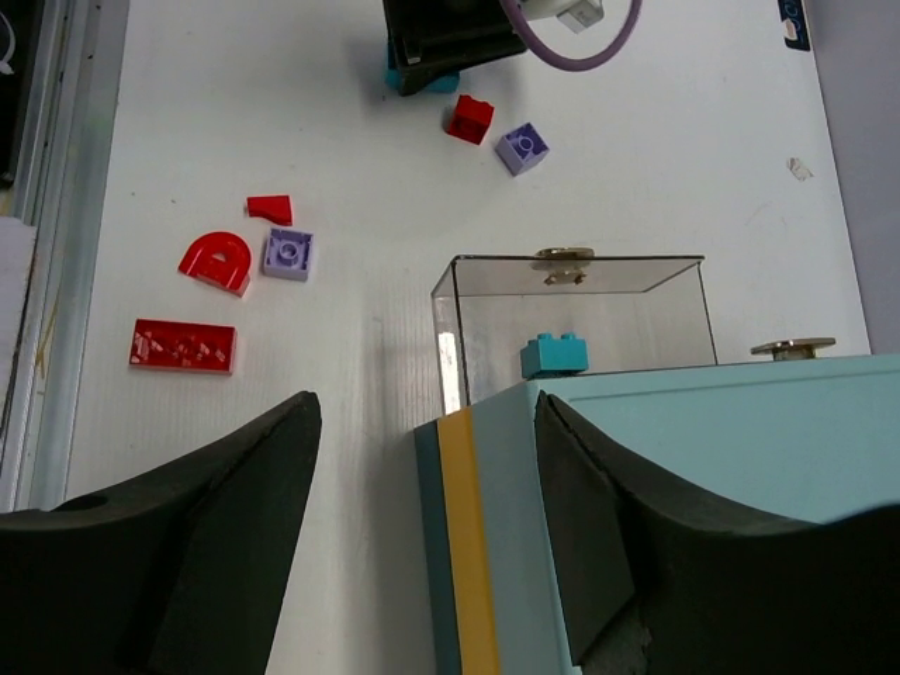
For 'the gripper does not have the red wedge on its ___ side' to be inaccurate in the camera view, which word goes in the blank, right or left? Answer: left
If a vertical line through the gripper splits the frame and I delete the piece holding the red arch, is it the right or left piece that gets deleted? Answer: left
If the gripper was sweeping rightward in the camera view to line up with the red arch and stopped now, which describes its error, stopped short or overshot? Answer: overshot
